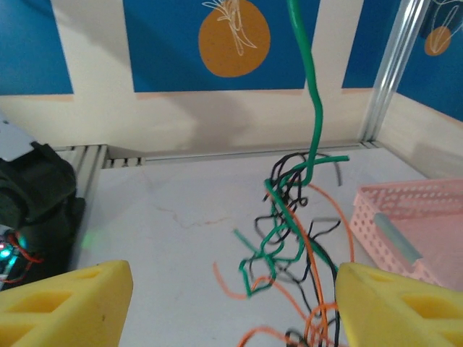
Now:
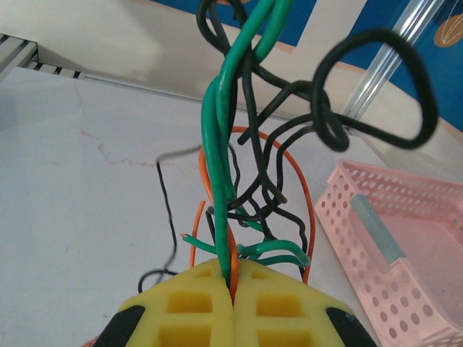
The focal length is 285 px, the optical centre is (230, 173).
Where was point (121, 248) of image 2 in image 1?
[211, 290]
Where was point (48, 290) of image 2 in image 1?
[174, 327]
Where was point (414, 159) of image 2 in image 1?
[437, 157]
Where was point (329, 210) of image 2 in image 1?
[361, 227]
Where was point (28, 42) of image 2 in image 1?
[101, 146]
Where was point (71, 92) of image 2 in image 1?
[142, 177]
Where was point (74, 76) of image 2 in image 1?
[138, 162]
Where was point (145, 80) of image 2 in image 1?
[189, 148]
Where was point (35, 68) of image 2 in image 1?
[111, 165]
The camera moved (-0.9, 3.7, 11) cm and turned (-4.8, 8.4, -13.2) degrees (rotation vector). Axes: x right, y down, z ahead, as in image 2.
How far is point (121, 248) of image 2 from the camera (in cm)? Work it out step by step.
In image 1: (211, 290)
Lens distortion: small
Without the rotation = (211, 290) rotated by (4.8, -8.4, 13.2) degrees = (146, 254)
Disparity in x = 146 - 121 = 25 px
Pixels from centre = 146 - 230 = -84 px
Depth = (focal length * move right - pixels from centre * move ahead) / disparity = (285 * (-0.9) - (-84) * 11) / 25 = (-256.5 - (-924)) / 25 = 667.5 / 25 = 26.7 cm
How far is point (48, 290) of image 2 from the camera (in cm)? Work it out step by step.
In image 1: (174, 327)
Lens distortion: small
Without the rotation = (174, 327) rotated by (4.8, -8.4, 13.2) degrees = (101, 283)
Disparity in x = 101 - 48 = 53 px
Pixels from centre = 101 - 230 = -129 px
Depth = (focal length * move right - pixels from centre * move ahead) / disparity = (285 * (-0.9) - (-129) * 11) / 53 = (-256.5 - (-1419)) / 53 = 1162.5 / 53 = 21.9 cm
